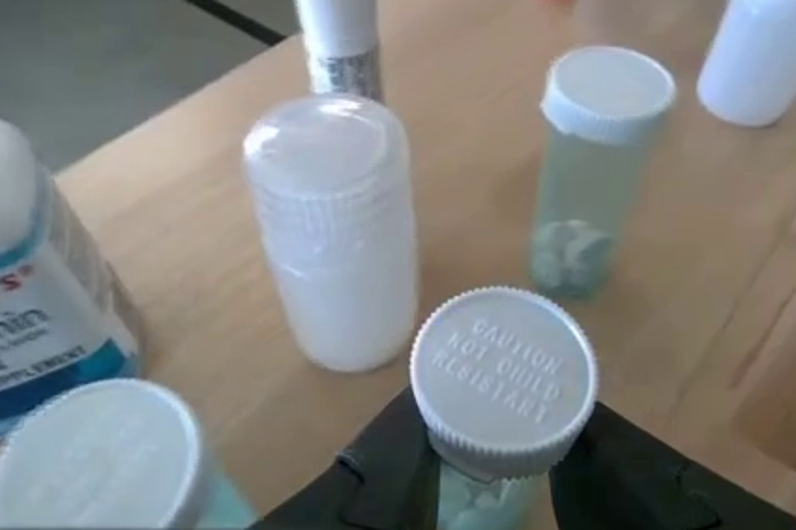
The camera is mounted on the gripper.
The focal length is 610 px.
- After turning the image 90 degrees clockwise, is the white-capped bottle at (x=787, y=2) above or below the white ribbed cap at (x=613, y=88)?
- below
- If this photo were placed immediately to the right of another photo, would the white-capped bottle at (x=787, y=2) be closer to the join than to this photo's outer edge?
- no
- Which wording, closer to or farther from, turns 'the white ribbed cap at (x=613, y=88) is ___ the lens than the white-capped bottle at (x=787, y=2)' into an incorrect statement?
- farther from
